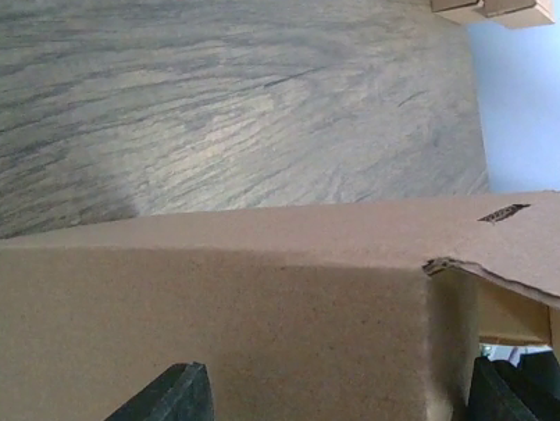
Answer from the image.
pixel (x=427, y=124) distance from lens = 21 inches.
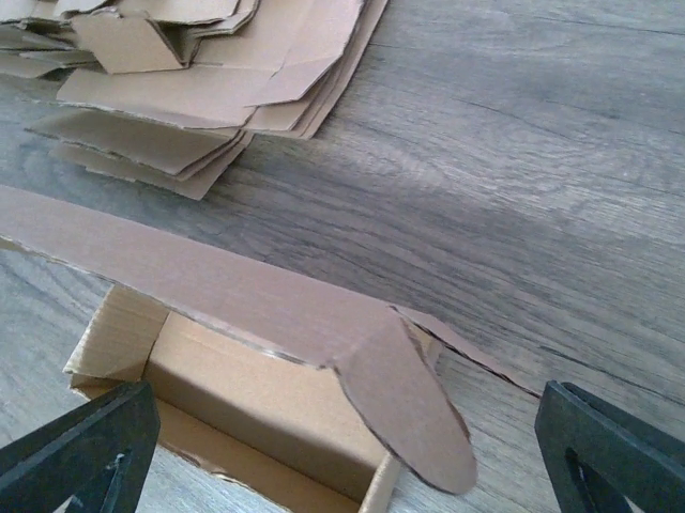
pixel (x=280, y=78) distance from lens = 12 inches.
